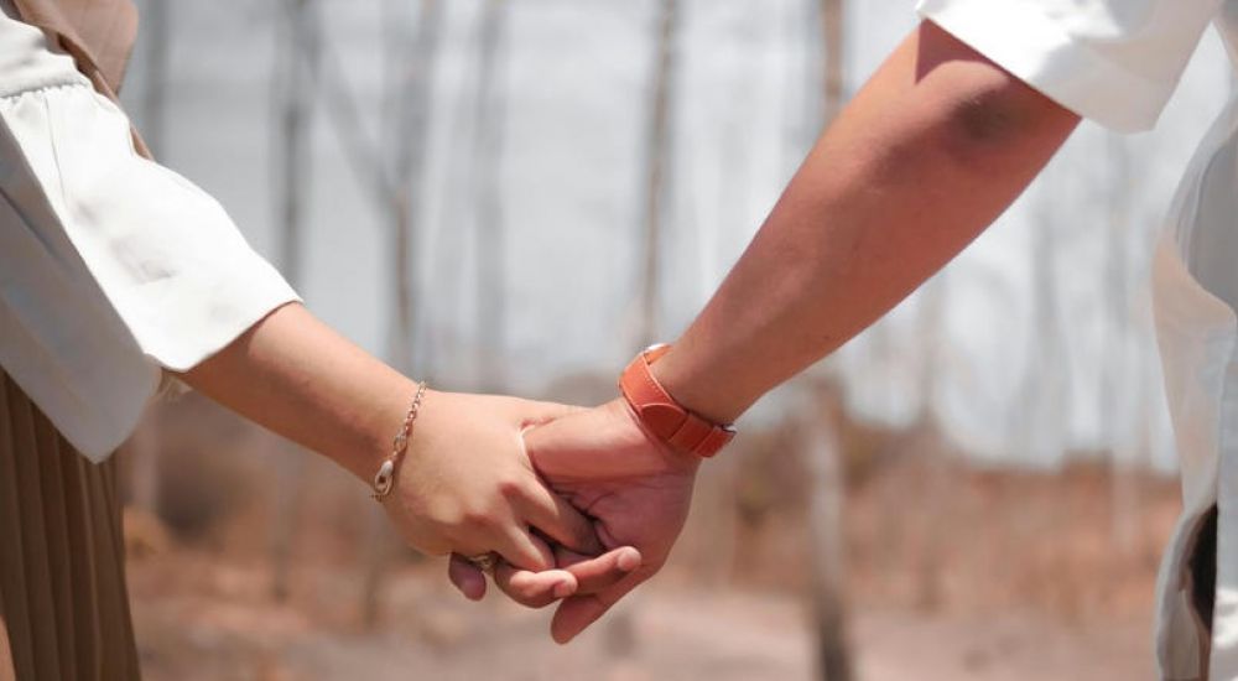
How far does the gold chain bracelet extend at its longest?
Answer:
6.4cm.
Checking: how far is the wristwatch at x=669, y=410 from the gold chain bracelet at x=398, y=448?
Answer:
14.1cm.
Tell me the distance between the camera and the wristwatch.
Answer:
104.9cm.
